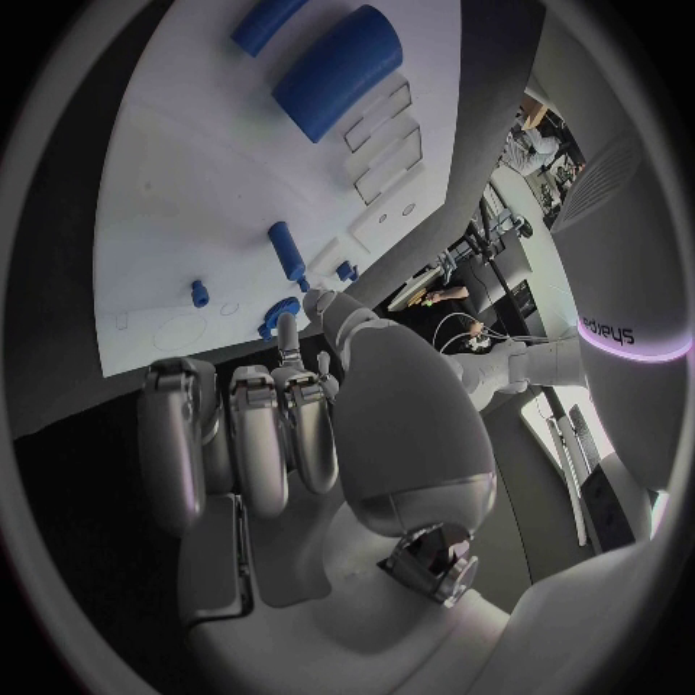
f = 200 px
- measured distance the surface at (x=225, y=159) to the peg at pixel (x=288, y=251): 6.9 centimeters.
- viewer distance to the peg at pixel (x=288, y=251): 13.6 centimeters.
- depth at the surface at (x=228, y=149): 7.2 centimeters.
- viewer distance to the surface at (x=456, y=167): 23.0 centimeters.
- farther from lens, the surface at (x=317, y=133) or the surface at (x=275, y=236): The surface at (x=275, y=236).
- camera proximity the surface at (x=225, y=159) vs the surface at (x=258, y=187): The surface at (x=225, y=159).
